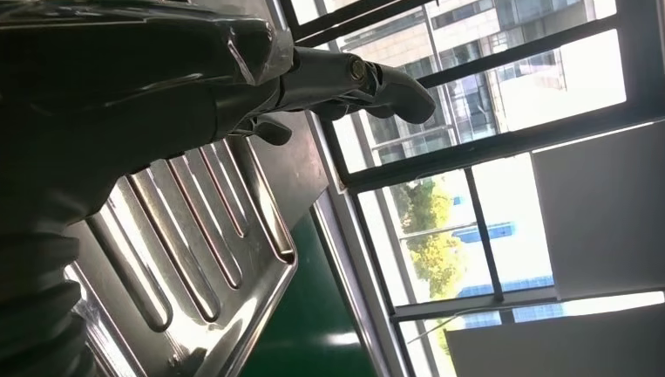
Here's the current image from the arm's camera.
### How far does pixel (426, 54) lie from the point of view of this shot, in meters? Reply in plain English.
Along the camera's viewing axis, pixel (426, 54) is 2.711 meters out.

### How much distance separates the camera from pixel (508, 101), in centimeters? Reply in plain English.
The camera sees pixel (508, 101) at a depth of 265.8 centimeters.

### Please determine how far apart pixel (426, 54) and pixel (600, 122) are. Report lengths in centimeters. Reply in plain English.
The 3D distance between pixel (426, 54) and pixel (600, 122) comes to 121.6 centimeters.

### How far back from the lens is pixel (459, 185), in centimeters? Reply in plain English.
In camera coordinates, pixel (459, 185) has a depth of 296.9 centimeters.

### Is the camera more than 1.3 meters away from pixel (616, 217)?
Yes

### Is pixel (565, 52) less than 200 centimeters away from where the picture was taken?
No

